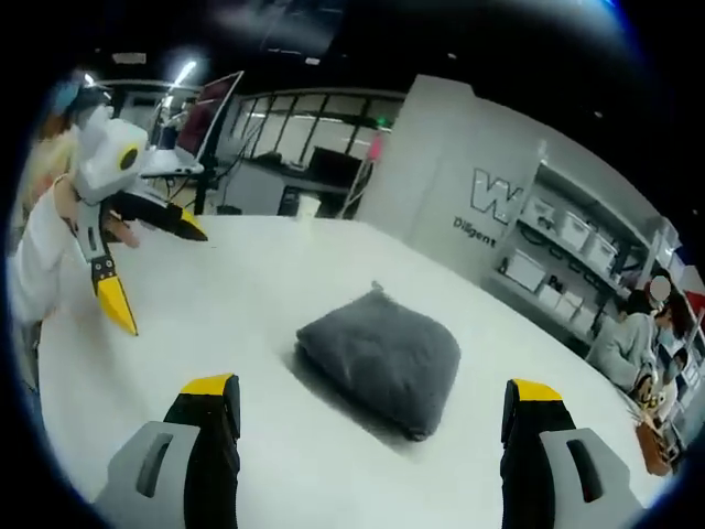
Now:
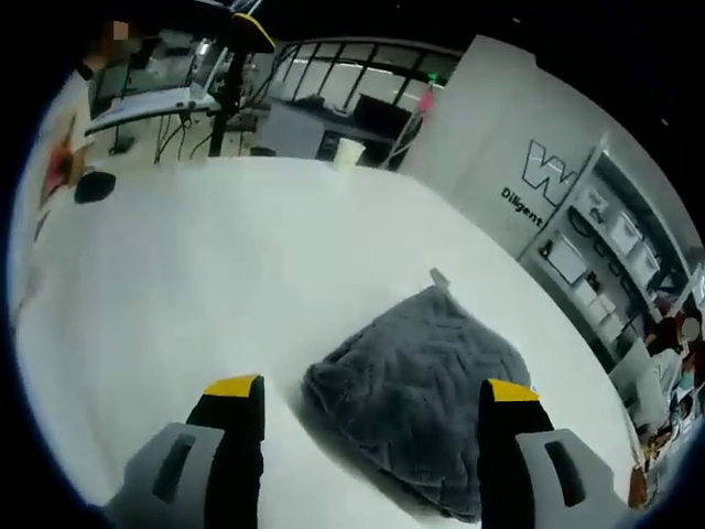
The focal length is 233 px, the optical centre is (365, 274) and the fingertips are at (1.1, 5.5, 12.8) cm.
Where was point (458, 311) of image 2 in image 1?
[391, 304]
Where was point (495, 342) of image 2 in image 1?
[420, 319]
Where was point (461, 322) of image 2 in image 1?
[394, 310]
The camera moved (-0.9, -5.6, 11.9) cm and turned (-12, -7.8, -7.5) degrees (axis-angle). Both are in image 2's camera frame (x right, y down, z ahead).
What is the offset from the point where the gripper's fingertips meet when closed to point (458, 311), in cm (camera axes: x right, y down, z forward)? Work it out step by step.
Match in image 1: (391, 304)
Lens distortion: small
With the camera's turn undone = (391, 304) rotated by (12, 7.8, 7.5) degrees = (423, 260)
Parallax in y = 260 − 311 = -51 px
Pixels from centre = 260 − 274 = -14 px
Depth = (focal length × move down − pixels from centre × move ahead) ÷ parallax = (233 × (-5.6) − (-14) × 11.9) ÷ (-51) = (-1304.8 − (-166.6)) ÷ (-51) = -1138.2 ÷ (-51) = 22.3 cm
Right of the camera ≈ 9.5 cm
Down from the camera ≈ 3.8 cm
Offset = (right, down, depth) − fingertips = (9.5, 3.8, 22.3) − (1.1, 5.5, 12.8) = (8.4, -1.7, 9.5) cm
Between the fingers? no
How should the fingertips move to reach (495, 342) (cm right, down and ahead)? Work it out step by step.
Match in image 1: (420, 319)
Lens distortion: too large to triangulate
Estimated depth ≈ 19.4 cm
Right of the camera ≈ 12.5 cm
Down from the camera ≈ 6.6 cm
Offset = (right, down, depth) − fingertips = (12.5, 6.6, 19.4) − (1.1, 5.5, 12.8) = (11.4, 1.1, 6.6) cm
Between the fingers? no
